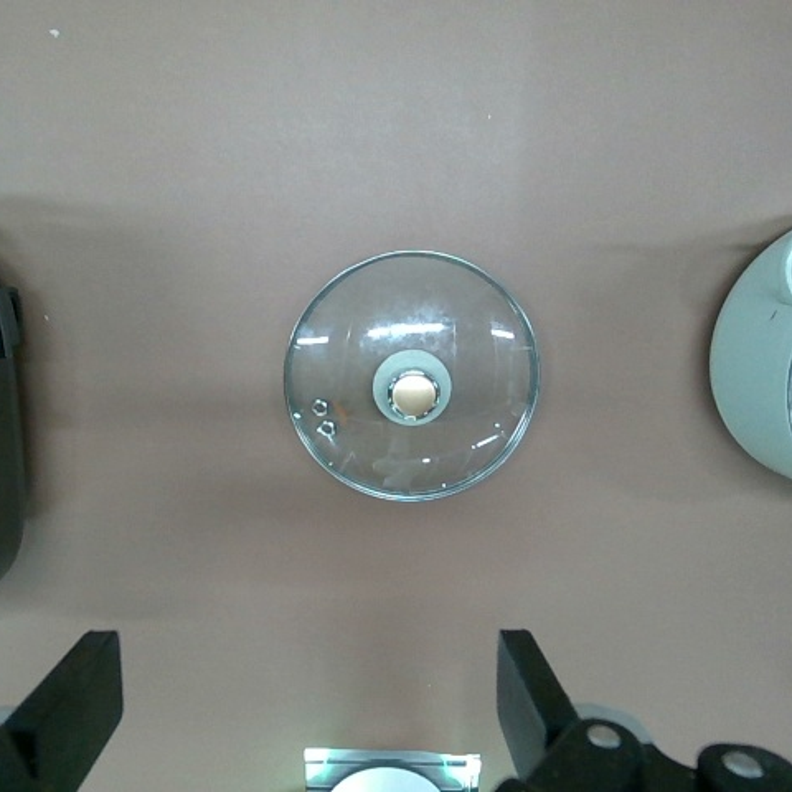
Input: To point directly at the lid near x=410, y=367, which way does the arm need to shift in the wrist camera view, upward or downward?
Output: Up, in its own frame.
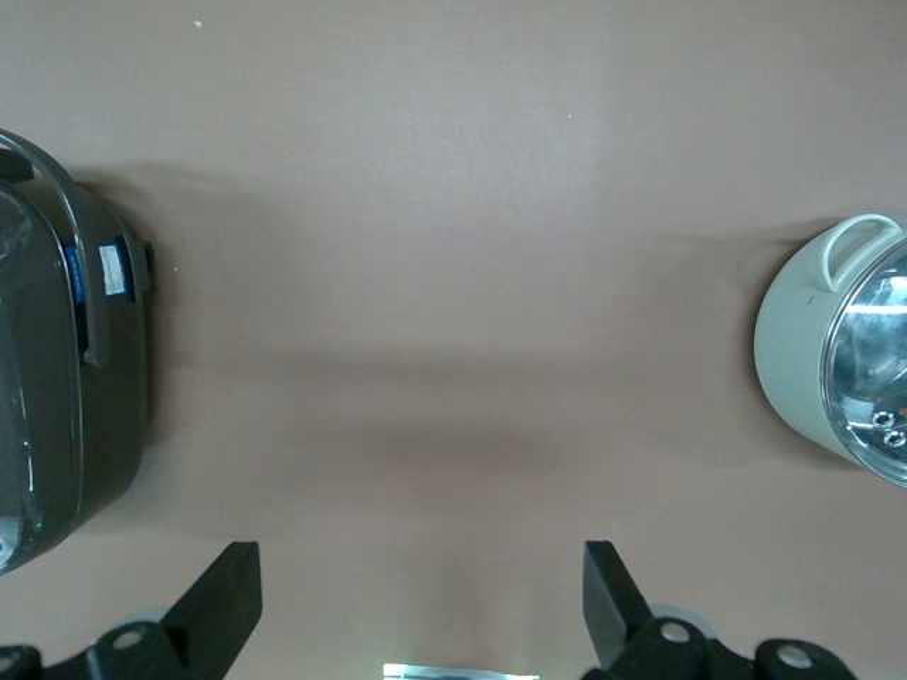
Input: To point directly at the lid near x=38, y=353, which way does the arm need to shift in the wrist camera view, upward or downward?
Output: Up, in its own frame.
